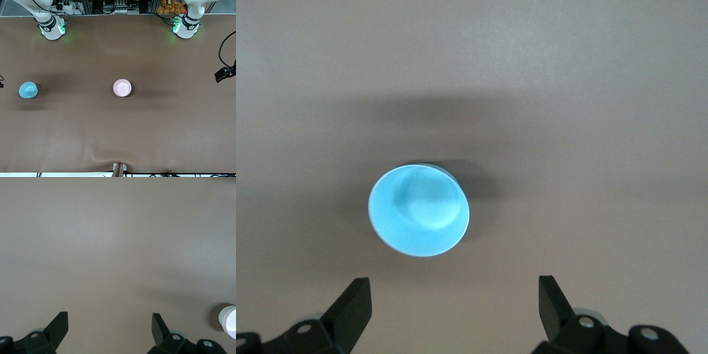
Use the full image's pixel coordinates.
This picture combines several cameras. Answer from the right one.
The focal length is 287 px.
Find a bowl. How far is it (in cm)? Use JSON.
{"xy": [419, 209], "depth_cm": 38.4}
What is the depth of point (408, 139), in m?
0.36
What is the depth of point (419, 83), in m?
0.33
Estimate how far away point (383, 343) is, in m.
0.48
